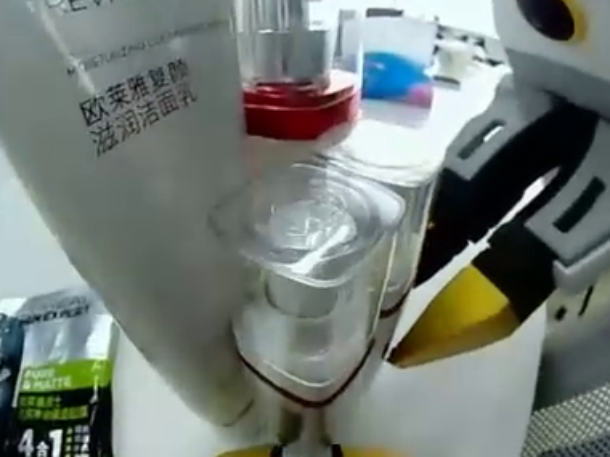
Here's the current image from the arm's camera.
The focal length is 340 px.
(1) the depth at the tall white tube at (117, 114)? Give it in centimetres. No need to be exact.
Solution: 4 cm
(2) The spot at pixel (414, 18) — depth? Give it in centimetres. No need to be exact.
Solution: 45 cm
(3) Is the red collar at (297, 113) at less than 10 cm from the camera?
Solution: yep
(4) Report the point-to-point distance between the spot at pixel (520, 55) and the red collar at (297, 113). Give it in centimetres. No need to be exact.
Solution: 10 cm
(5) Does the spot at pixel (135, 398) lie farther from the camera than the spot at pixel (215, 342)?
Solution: yep
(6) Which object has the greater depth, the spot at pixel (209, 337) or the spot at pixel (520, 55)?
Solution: the spot at pixel (520, 55)
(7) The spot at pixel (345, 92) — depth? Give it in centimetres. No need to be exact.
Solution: 9 cm
